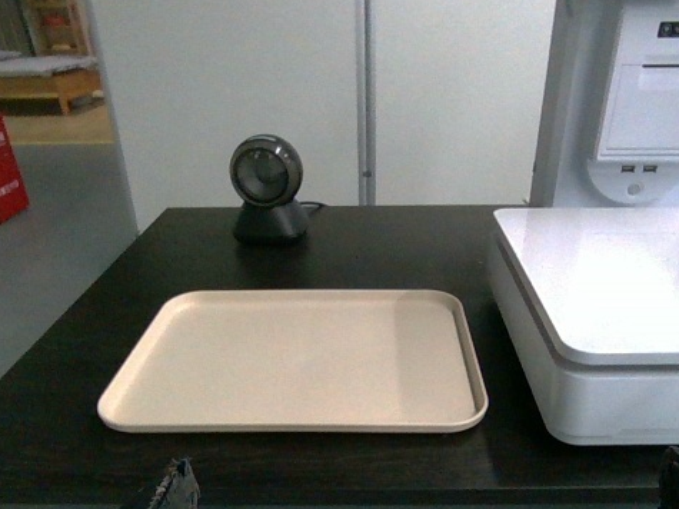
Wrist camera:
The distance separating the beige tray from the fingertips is 17 inches.
